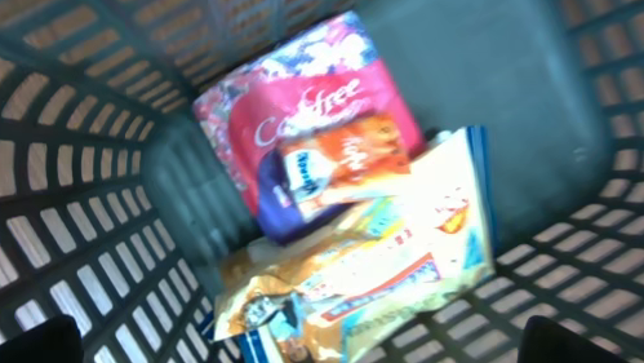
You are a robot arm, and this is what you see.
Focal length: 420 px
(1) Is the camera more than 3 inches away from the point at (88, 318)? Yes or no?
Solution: yes
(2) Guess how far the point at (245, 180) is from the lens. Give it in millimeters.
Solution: 289 millimeters
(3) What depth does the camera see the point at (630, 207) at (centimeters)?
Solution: 33.1 centimeters
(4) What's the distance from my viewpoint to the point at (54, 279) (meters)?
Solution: 0.177 meters
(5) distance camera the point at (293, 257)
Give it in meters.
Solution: 0.269 meters
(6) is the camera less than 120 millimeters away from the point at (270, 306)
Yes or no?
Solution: no
